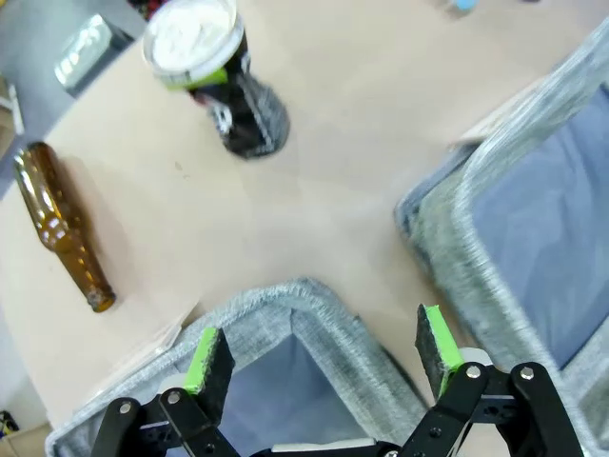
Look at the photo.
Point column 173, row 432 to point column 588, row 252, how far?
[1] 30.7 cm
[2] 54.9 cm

1

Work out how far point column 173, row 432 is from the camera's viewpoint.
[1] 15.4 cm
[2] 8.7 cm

2

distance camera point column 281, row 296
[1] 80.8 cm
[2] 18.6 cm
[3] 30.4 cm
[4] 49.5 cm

2

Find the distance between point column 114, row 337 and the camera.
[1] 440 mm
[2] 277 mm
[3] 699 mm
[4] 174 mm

2

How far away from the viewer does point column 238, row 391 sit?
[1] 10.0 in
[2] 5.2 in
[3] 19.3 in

1

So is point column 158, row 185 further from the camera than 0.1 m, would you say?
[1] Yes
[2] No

1

